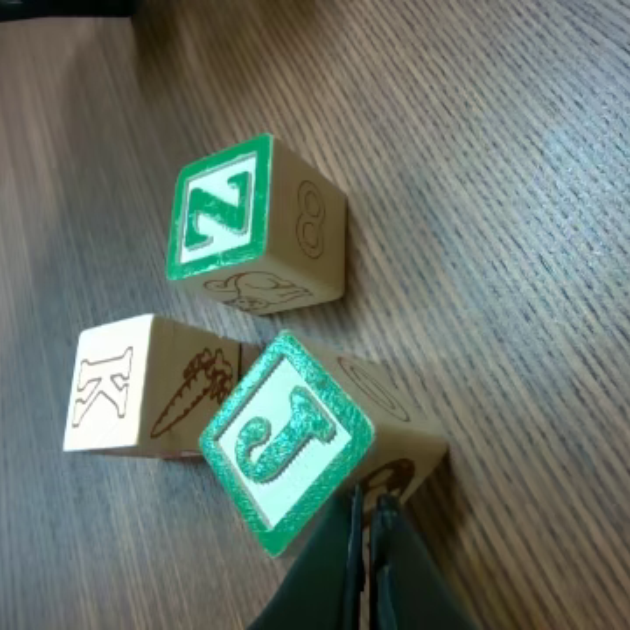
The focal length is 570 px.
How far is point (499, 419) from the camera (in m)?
0.11
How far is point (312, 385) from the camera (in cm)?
9.8
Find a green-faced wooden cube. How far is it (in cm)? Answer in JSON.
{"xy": [259, 210], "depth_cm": 11.9}
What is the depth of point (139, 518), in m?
0.16
